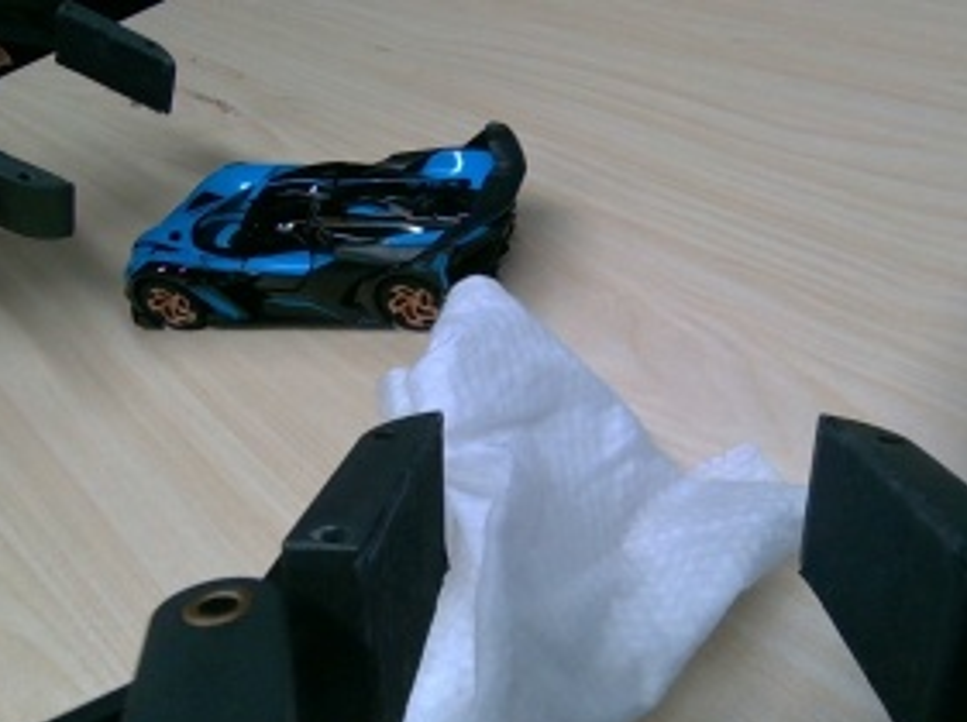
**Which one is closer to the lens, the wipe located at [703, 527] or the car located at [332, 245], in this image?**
wipe

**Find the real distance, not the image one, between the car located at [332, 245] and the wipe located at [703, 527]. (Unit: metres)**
0.146

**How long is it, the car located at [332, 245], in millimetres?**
132

